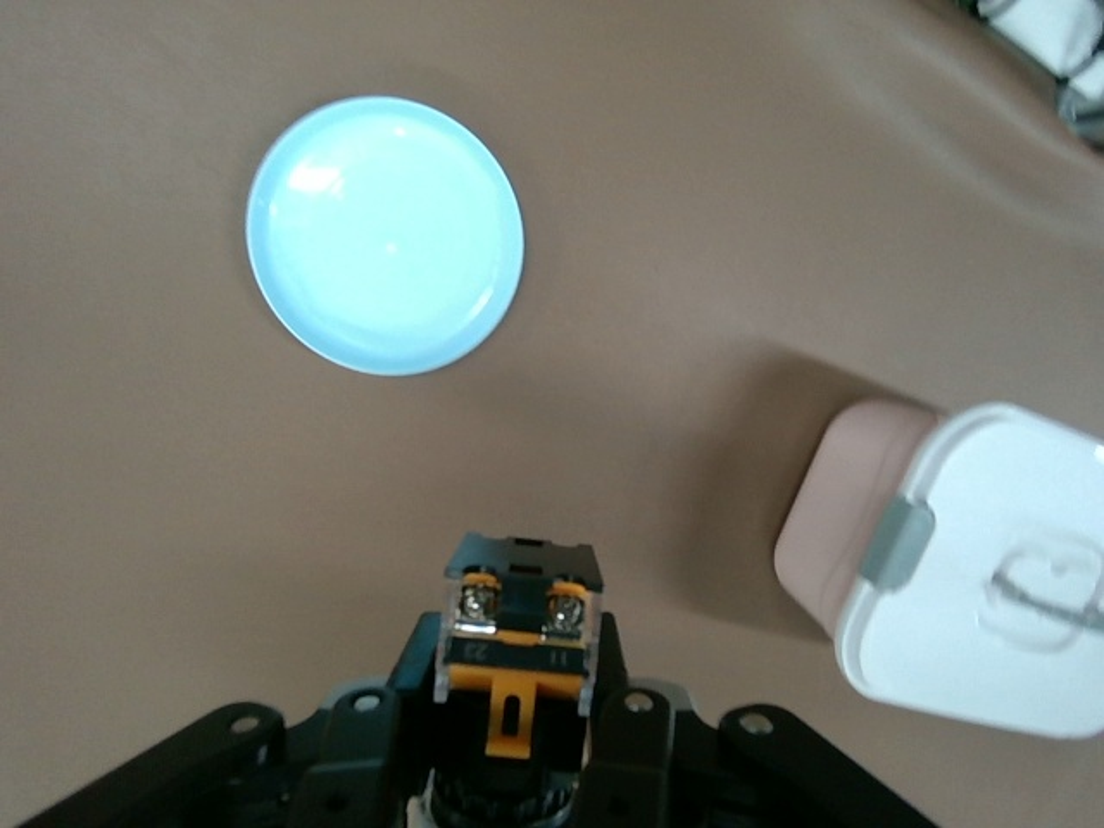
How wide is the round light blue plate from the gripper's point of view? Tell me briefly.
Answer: In reality, the round light blue plate is 18.7 centimeters wide.
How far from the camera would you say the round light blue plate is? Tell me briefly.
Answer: The round light blue plate sits 47.0 centimeters from the camera.
